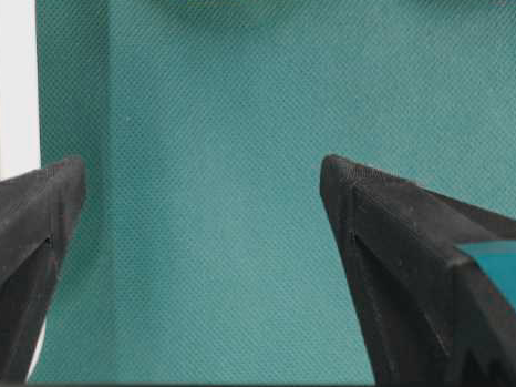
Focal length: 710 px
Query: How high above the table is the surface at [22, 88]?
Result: 42 mm
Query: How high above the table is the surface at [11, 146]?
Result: 43 mm
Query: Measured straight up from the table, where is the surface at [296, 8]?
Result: 0 mm
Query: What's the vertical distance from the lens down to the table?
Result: 223 mm
